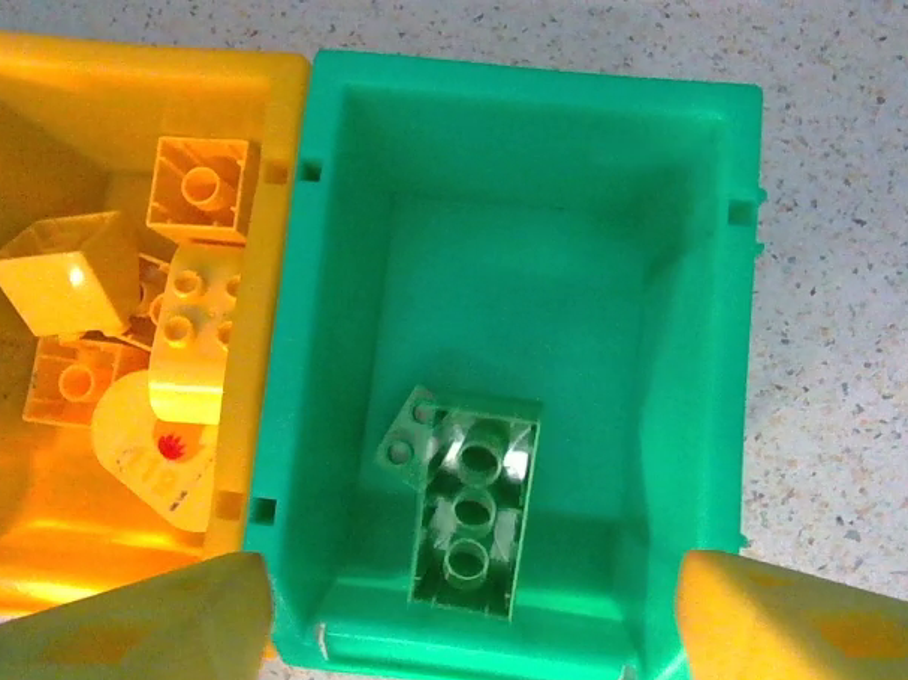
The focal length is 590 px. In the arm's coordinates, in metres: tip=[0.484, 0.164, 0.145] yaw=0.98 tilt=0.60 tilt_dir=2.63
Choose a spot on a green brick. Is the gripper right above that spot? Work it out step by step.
Green brick: at (470, 516)
Where the gripper would land: (487, 518)
Error right in the image ≈ -0.006 m
Error up in the image ≈ 0.001 m
Image right, in the arm's axes = (cos(yaw), sin(yaw)) = (cos(0.98), sin(0.98)) = (0.557, 0.830)
Image up, in the arm's axes = (-sin(yaw), cos(yaw)) = (-0.830, 0.557)
Move = error right × image right + error up × image up = -0.006 × (0.557, 0.830) + 0.001 × (-0.830, 0.557) = (-0.004, -0.004) m
Target = tip + move = (0.484, 0.164) + (-0.004, -0.004) = (0.480, 0.160) m
Distance to move = √((-0.004)² + (-0.004)²) = 0.006 m
Lined up (within 0.02 m)? 0.006 < 0.02, so yes
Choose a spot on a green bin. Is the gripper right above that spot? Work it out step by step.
Green bin: at (687, 299)
Where the gripper would land: (487, 518)
Error right in the image ≈ 0.058 m
Error up in the image ≈ 0.063 m
Image right, in the arm's axes = (cos(yaw), sin(yaw)) = (cos(0.98), sin(0.98)) = (0.557, 0.830)
Image up, in the arm's axes = (-sin(yaw), cos(yaw)) = (-0.830, 0.557)
Move = error right × image right + error up × image up = 0.058 × (0.557, 0.830) + 0.063 × (-0.830, 0.557) = (-0.020, 0.083) m
Target = tip + move = (0.484, 0.164) + (-0.020, 0.083) = (0.464, 0.247) m
Distance to move = √((-0.020)² + 0.083²) = 0.085 m
Lined up (within 0.02 m)? 0.085 ≥ 0.02, so no
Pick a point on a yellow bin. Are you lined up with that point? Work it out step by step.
Yellow bin: at (44, 90)
Where the gripper would land: (487, 518)
Error right in the image ≈ -0.130 m
Error up in the image ≈ 0.128 m
Image right, in the arm's axes = (cos(yaw), sin(yaw)) = (cos(0.98), sin(0.98)) = (0.557, 0.830)
Image up, in the arm's axes = (-sin(yaw), cos(yaw)) = (-0.830, 0.557)
Move = error right × image right + error up × image up = -0.130 × (0.557, 0.830) + 0.128 × (-0.830, 0.557) = (-0.179, -0.037) m
Target = tip + move = (0.484, 0.164) + (-0.179, -0.037) = (0.305, 0.127) m
Distance to move = √((-0.179)² + (-0.037)²) = 0.183 m
Lined up (within 0.02 m)? 0.183 ≥ 0.02, so no
